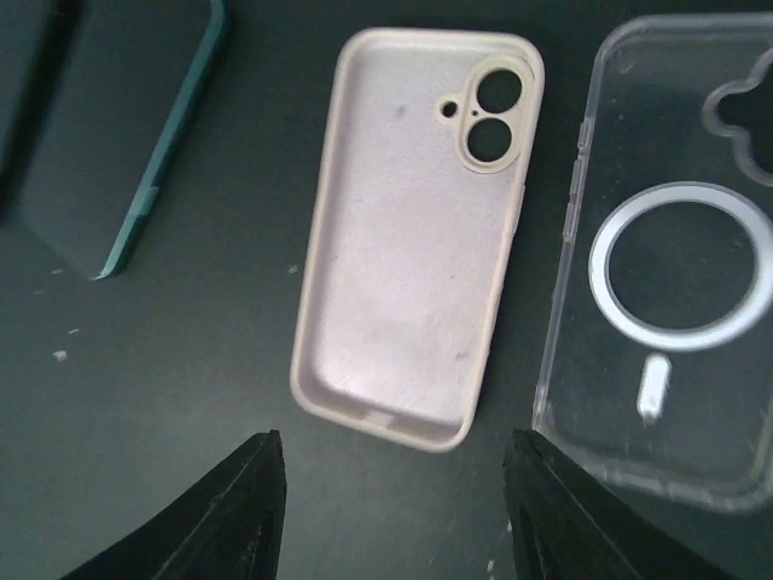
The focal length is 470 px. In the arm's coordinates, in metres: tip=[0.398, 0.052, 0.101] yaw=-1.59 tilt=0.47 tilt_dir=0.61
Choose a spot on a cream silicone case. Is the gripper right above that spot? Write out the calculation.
Cream silicone case: at (418, 237)
Where the gripper would land: (461, 361)
Error right in the image ≈ -0.017 m
Error up in the image ≈ 0.047 m
Image right, in the arm's axes = (cos(yaw), sin(yaw)) = (cos(-1.59), sin(-1.59)) = (-0.019, -1.000)
Image up, in the arm's axes = (-sin(yaw), cos(yaw)) = (1.000, -0.019)
Move = error right × image right + error up × image up = -0.017 × (-0.019, -1.000) + 0.047 × (1.000, -0.019) = (0.047, 0.016) m
New position = tip + move = (0.398, 0.052) + (0.047, 0.016) = (0.445, 0.068) m
Distance to move = √(0.047² + 0.016²) = 0.050 m
Lined up (within 0.02 m)? 0.050 ≥ 0.02, so no
